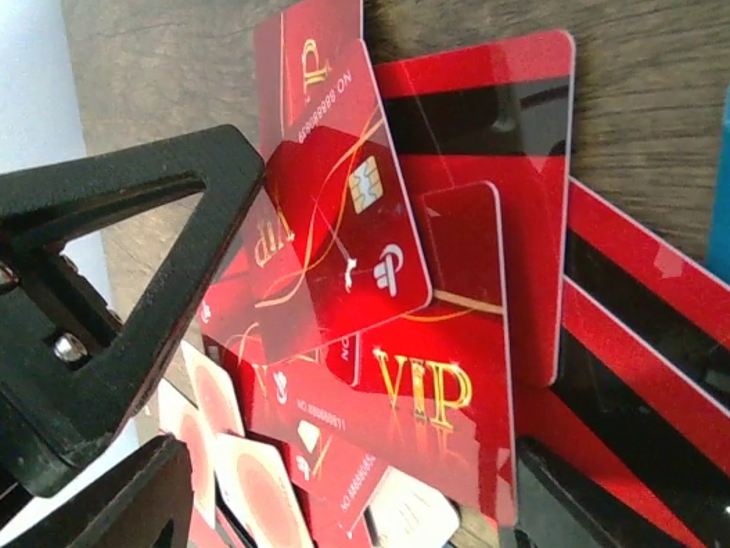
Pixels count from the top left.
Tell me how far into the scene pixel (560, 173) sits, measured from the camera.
Looks like 8.2 centimetres.
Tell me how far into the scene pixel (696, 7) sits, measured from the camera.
Looks like 6.6 centimetres.
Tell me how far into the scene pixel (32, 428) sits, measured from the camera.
Looks like 10.4 centimetres.
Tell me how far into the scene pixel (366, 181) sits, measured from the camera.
Looks like 11.3 centimetres.
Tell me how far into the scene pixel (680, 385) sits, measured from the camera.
Looks like 7.4 centimetres.
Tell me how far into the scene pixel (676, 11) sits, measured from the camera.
Looks like 6.7 centimetres.
